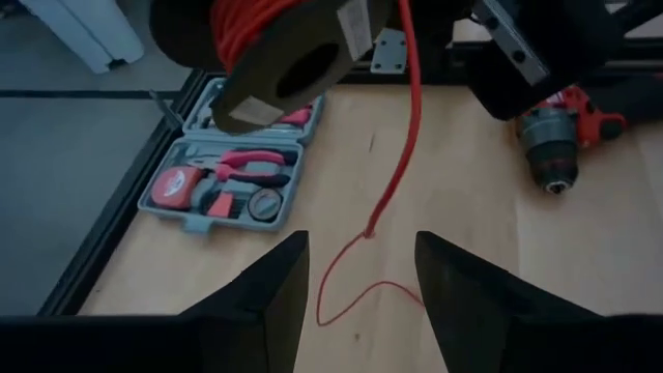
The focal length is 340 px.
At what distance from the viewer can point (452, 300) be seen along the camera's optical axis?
0.080 metres

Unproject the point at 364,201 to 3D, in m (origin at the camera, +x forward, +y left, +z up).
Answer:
(0.399, -0.036, -0.014)

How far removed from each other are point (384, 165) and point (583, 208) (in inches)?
8.50

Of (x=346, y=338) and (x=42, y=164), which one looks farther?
(x=42, y=164)

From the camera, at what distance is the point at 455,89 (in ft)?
1.542

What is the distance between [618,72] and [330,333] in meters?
0.462

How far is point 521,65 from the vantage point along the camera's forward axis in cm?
15.8

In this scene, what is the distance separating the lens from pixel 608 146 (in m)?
0.377

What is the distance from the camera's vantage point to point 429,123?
0.445m

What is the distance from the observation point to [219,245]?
405 mm

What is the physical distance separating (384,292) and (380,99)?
0.908ft

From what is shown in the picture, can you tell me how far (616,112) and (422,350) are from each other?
1.068 ft

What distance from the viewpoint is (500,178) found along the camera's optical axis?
38.1 cm

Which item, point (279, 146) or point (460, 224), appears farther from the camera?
point (279, 146)

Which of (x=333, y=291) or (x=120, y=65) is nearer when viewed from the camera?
(x=333, y=291)

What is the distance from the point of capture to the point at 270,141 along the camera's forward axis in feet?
1.473

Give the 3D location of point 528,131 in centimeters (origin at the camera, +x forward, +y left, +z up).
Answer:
(36.6, -21.5, 6.4)
